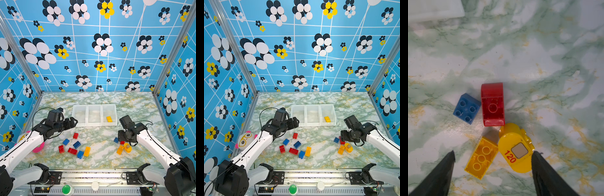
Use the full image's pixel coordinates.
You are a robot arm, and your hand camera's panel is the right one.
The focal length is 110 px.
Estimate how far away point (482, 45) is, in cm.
16.3
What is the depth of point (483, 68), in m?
0.169
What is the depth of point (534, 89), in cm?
16.8
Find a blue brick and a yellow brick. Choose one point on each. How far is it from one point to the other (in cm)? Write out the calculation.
Blue brick: pixel (466, 108), depth ≈ 16.3 cm
Yellow brick: pixel (481, 157), depth ≈ 17.3 cm
Difference across the image ≈ 7.7 cm
Depth difference = 17.3 − 16.3 = 1.0 cm
Total distance = √(difference across the image² + depth difference²) = √(7.7² + 1.0²) = 7.8 cm
